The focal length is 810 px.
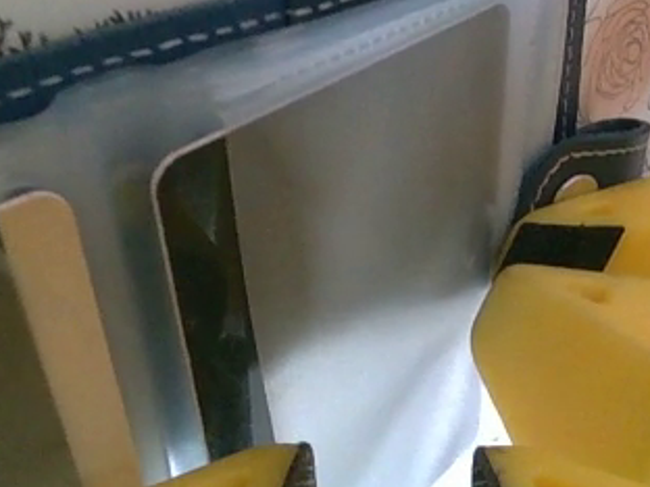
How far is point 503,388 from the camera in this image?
11.1 cm

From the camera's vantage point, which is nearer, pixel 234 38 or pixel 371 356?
pixel 234 38

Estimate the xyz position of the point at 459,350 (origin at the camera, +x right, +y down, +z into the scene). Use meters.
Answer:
(0.023, 0.018, 0.137)

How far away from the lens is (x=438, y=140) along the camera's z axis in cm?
10.8

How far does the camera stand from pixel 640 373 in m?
0.091

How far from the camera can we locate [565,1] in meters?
0.120

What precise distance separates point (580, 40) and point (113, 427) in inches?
3.67

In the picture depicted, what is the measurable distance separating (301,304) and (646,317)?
1.67 inches

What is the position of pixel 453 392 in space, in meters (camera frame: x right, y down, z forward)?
(0.023, 0.026, 0.142)

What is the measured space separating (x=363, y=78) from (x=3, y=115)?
4.1 centimetres

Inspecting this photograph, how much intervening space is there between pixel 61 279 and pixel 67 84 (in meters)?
0.018

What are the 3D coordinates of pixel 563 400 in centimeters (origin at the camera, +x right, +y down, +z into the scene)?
(3.0, 2.0, 10.1)

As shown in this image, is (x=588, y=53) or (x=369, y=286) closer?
(x=369, y=286)

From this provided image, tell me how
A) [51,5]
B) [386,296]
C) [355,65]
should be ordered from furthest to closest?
1. [386,296]
2. [355,65]
3. [51,5]

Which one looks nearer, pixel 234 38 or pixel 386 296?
pixel 234 38

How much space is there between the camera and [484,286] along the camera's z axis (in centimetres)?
13.2

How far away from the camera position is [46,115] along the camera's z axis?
73 mm

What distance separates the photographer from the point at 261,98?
85mm

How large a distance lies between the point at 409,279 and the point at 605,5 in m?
0.059

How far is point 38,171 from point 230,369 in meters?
0.036

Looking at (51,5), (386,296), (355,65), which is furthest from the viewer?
(386,296)

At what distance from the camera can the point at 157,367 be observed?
0.293 feet

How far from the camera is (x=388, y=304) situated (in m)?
0.116
